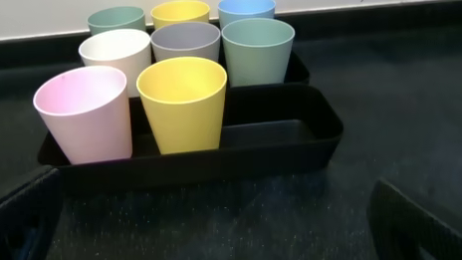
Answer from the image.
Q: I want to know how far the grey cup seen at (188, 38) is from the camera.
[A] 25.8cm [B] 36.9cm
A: [B] 36.9cm
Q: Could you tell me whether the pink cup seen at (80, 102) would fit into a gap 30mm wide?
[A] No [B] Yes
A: [A] No
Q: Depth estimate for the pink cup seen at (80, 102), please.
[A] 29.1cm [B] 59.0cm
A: [A] 29.1cm
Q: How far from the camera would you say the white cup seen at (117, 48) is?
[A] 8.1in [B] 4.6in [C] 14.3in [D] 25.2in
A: [C] 14.3in
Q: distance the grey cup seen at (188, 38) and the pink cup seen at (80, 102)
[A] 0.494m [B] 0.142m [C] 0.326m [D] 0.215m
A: [B] 0.142m
